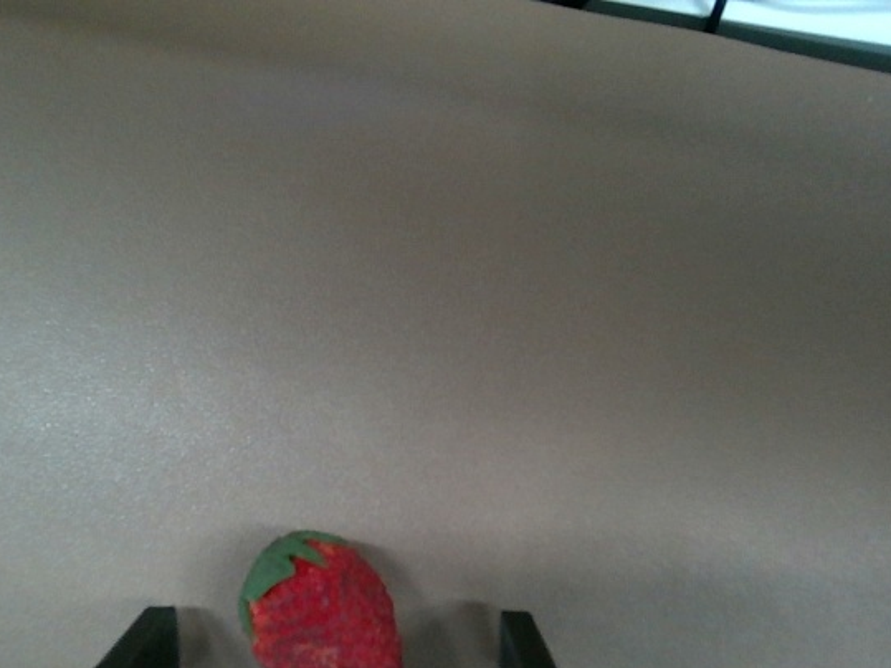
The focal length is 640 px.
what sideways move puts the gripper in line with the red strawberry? 0.5 centimetres to the left
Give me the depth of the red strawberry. 13.6 centimetres
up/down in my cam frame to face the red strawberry Up
